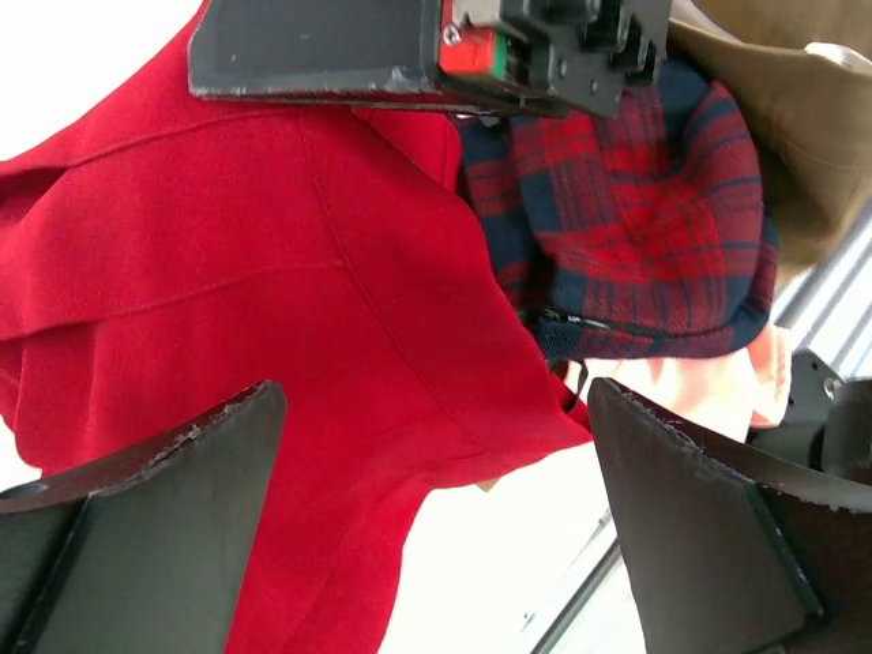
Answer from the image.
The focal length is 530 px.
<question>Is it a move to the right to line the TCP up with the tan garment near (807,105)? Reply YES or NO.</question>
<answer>YES</answer>
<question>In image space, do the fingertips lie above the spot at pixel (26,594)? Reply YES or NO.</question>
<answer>YES</answer>
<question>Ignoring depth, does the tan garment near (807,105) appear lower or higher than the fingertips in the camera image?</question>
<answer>higher</answer>
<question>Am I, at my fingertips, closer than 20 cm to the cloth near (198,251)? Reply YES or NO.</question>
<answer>YES</answer>
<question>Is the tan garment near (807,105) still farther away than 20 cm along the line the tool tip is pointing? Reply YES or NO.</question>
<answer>NO</answer>
